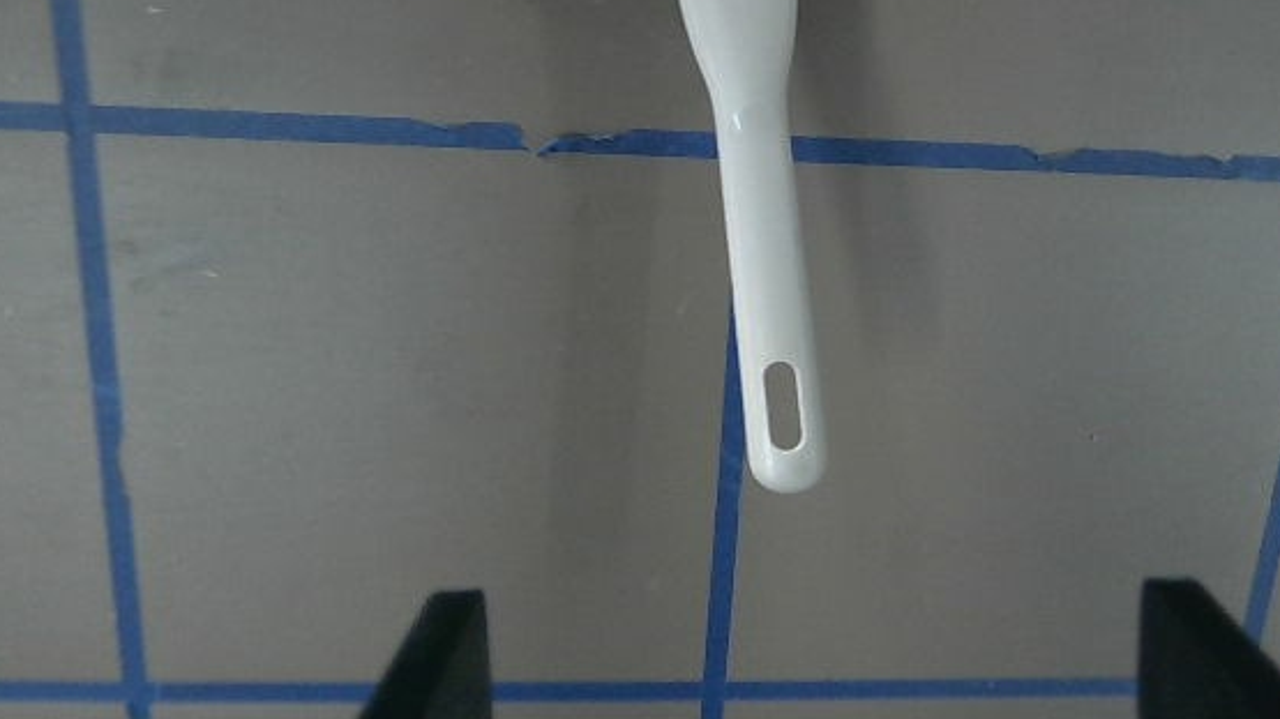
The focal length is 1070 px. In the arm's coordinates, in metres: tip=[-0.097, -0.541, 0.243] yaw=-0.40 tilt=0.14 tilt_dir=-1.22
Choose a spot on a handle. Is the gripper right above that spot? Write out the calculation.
Handle: at (762, 222)
Going straight down, the gripper lands at: (703, 246)
Gap right in the image ≈ 0.015 m
Gap up in the image ≈ 0.023 m
Image right, in the arm's axes = (cos(yaw), sin(yaw)) = (cos(-0.40), sin(-0.40)) = (0.921, -0.389)
Image up, in the arm's axes = (-sin(yaw), cos(yaw)) = (0.389, 0.921)
Move = gap right * image right + gap up * image up = 0.015 * (0.921, -0.389) + 0.023 * (0.389, 0.921) = (0.023, 0.015) m
New position = tip + move = (-0.097, -0.541) + (0.023, 0.015) = (-0.074, -0.526) m
Distance to move = sqrt(0.023^2 + 0.015^2) = 0.027 m
Lined up (within 0.02 m)? 0.027 >= 0.02, so no
